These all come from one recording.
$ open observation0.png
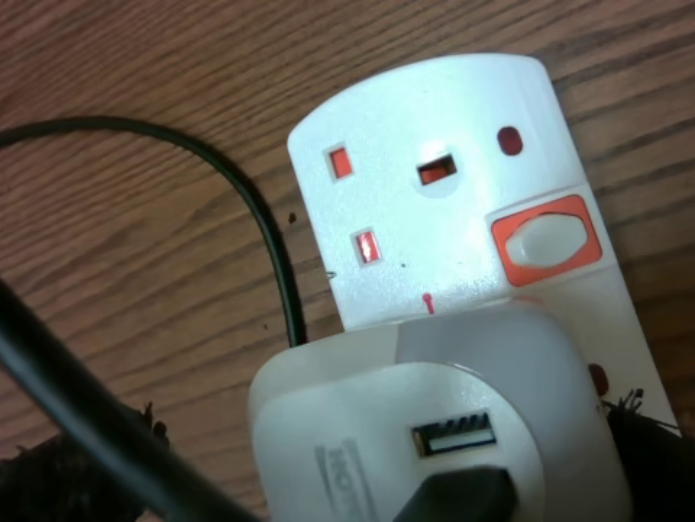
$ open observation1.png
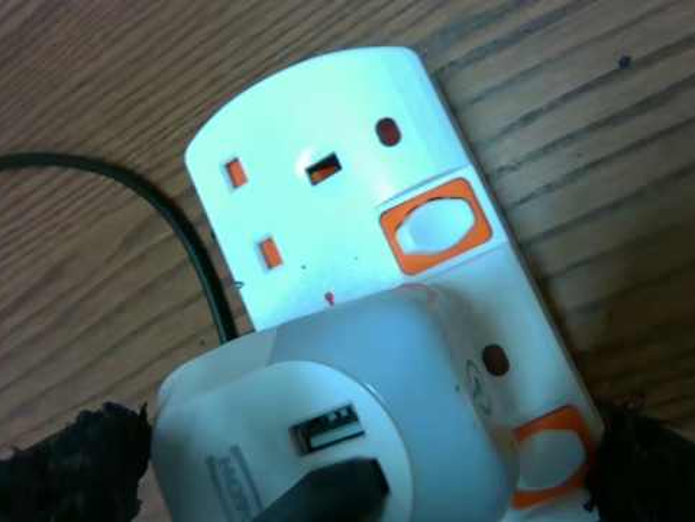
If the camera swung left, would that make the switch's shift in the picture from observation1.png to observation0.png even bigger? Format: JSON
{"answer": "yes"}
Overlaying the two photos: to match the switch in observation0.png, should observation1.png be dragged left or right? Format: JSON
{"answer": "right"}
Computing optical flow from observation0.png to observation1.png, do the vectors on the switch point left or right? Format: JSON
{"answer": "left"}
